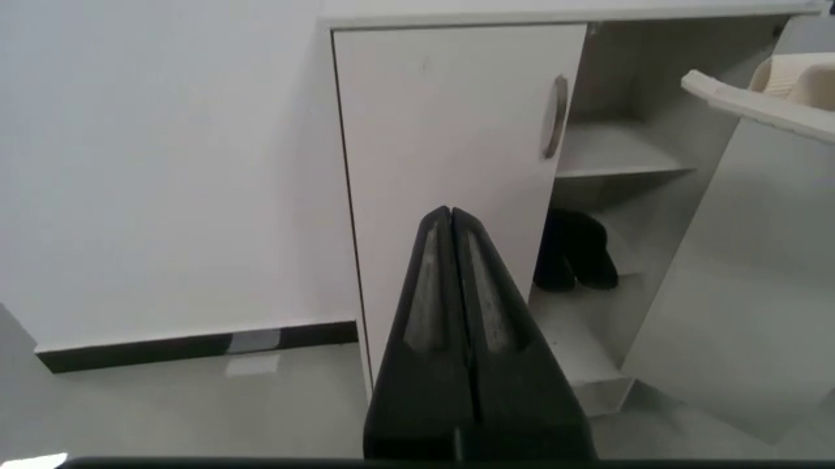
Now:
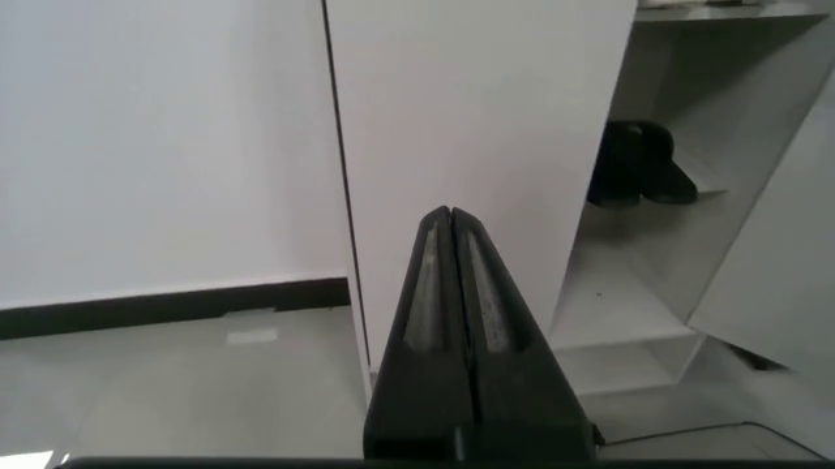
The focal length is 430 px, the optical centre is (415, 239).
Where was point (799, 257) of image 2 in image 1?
[695, 326]
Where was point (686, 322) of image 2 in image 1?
[619, 368]
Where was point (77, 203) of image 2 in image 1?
[130, 267]
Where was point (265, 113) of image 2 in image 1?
[287, 202]
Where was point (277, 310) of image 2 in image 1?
[289, 350]
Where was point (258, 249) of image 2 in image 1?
[275, 300]
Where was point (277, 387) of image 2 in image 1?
[292, 418]
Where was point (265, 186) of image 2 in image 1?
[284, 254]
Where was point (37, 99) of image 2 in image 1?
[109, 194]
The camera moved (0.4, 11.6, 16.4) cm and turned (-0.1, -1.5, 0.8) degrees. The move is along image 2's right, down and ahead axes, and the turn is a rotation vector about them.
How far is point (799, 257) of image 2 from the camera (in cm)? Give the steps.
In image 1: (695, 326)
Lens distortion: small
With the camera's turn undone = (695, 326) rotated by (0.1, 1.5, -0.8) degrees = (712, 323)
Disparity in x = 712 - 799 = -87 px
Pixels from centre = 712 - 415 = 297 px
Depth = (focal length · move right - pixels from centre · move ahead) / disparity = (430 · 0.4 - 297 · 16.4) / (-87) = (172 - 4870.8) / (-87) = -4698.8 / (-87) = 54.0 cm
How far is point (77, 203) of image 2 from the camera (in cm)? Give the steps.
In image 1: (130, 267)
Lens distortion: small
With the camera's turn undone = (130, 267) rotated by (0.1, 1.5, -0.8) degrees = (146, 270)
Disparity in x = 146 - 77 = 69 px
Pixels from centre = 146 - 415 = -269 px
Depth = (focal length · move right - pixels from centre · move ahead) / disparity = (430 · 0.4 - (-269) · 16.4) / 69 = (172 - (-4411.6)) / 69 = 4583.6 / 69 = 66.4 cm
